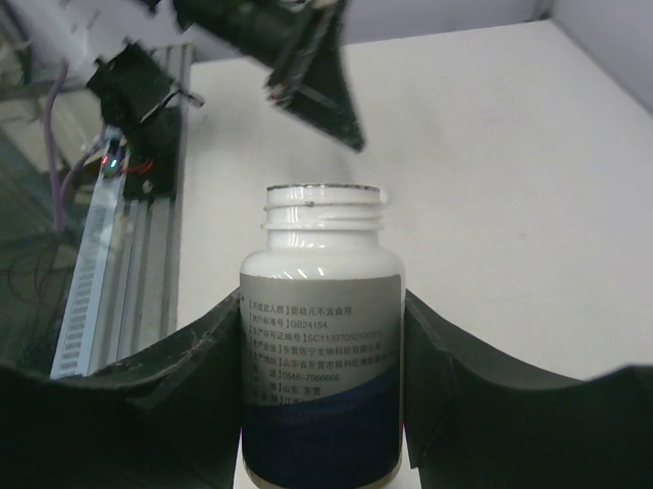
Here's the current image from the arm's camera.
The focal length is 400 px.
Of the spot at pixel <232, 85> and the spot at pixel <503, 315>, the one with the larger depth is the spot at pixel <232, 85>.
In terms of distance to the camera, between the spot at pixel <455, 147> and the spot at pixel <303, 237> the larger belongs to the spot at pixel <455, 147>.
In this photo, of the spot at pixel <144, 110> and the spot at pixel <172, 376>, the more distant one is the spot at pixel <144, 110>.
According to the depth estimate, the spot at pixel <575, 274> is 44 centimetres from the camera.
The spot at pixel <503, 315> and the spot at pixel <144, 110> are 47 centimetres apart.
